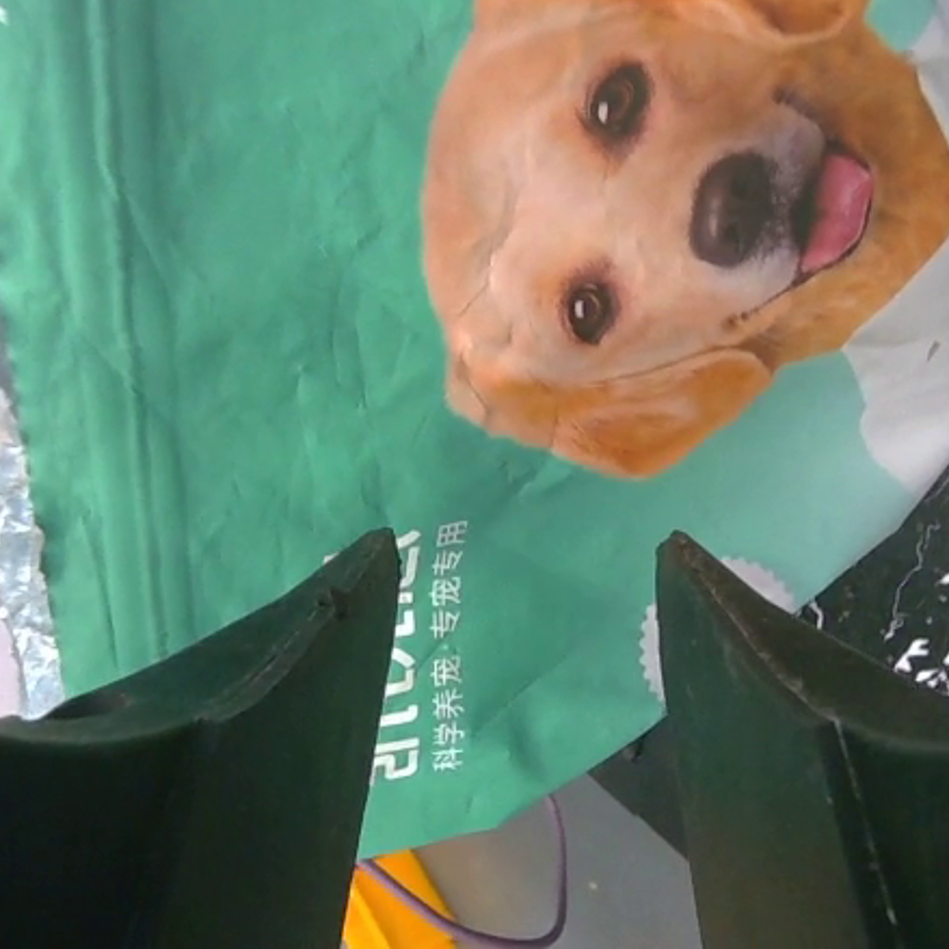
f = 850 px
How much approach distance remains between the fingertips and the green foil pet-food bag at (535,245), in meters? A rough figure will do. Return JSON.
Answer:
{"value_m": 0.05}
